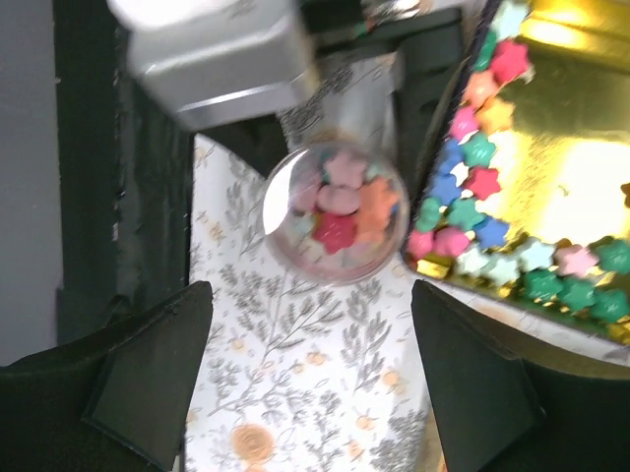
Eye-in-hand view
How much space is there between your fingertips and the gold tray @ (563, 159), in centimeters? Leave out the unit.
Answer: 20.8
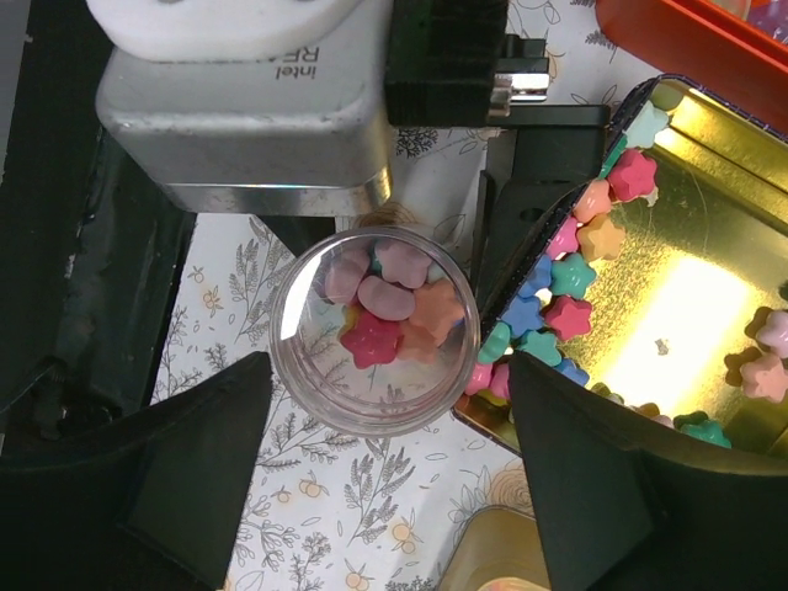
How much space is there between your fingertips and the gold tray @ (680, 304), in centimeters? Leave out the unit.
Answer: 18.3
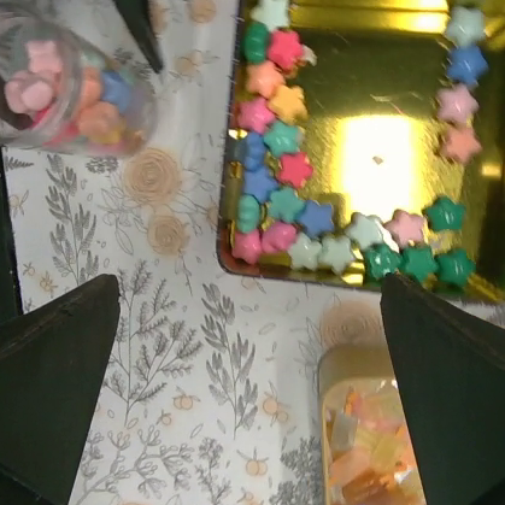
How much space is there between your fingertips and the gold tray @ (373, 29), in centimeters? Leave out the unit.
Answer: 21.9
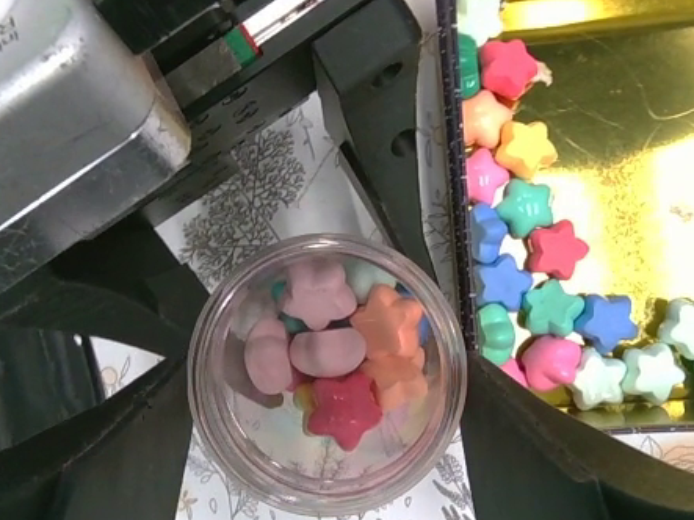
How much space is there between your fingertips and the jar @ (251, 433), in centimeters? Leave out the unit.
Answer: 3.1
